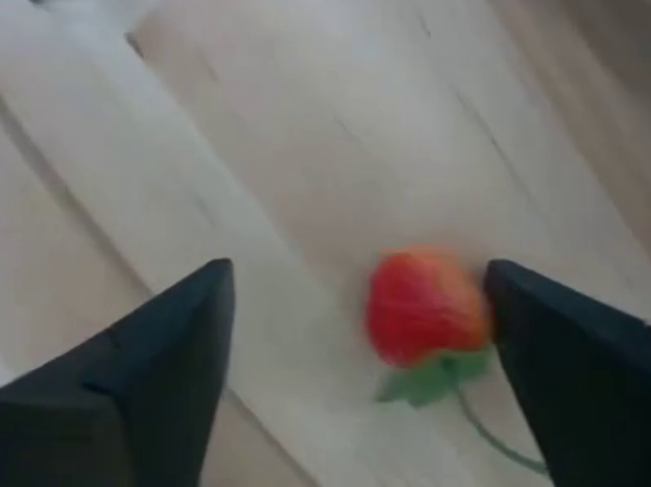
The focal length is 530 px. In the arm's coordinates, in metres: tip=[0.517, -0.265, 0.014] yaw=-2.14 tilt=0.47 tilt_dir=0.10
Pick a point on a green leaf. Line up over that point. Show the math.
Green leaf: at (421, 383)
Where the gripper would land: (376, 280)
Gap right in the picture ≈ 0.008 m
Gap up in the picture ≈ -0.023 m
Picture right, in the arm's axes = (cos(yaw), sin(yaw)) = (cos(-2.14), sin(-2.14)) = (-0.539, -0.842)
Picture up, in the arm's axes = (-sin(yaw), cos(yaw)) = (0.842, -0.539)
Move = gap right * picture right + gap up * picture up = 0.008 * (-0.539, -0.842) + (-0.023) * (0.842, -0.539) = (-0.024, 0.006) m
Goal = tip + move = (0.517, -0.265) + (-0.024, 0.006) = (0.493, -0.259) m
Length of the move = sqrt((-0.024)^2 + 0.006^2) = 0.025 m
Lined up to begin with (within 0.02 m)? 0.025 >= 0.02, so no
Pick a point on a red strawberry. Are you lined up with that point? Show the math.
Red strawberry: at (429, 318)
Where the gripper would land: (376, 280)
Gap right in the picture ≈ 0.012 m
Gap up in the picture ≈ -0.005 m
Picture right, in the arm's axes = (cos(yaw), sin(yaw)) = (cos(-2.14), sin(-2.14)) = (-0.539, -0.842)
Picture up, in the arm's axes = (-sin(yaw), cos(yaw)) = (0.842, -0.539)
Move = gap right * picture right + gap up * picture up = 0.012 * (-0.539, -0.842) + (-0.005) * (0.842, -0.539) = (-0.011, -0.007) m
Goal = tip + move = (0.517, -0.265) + (-0.011, -0.007) = (0.506, -0.272) m
Length of the move = sqrt((-0.011)^2 + (-0.007)^2) = 0.013 m
Lined up (within 0.02 m)? 0.013 < 0.02, so yes
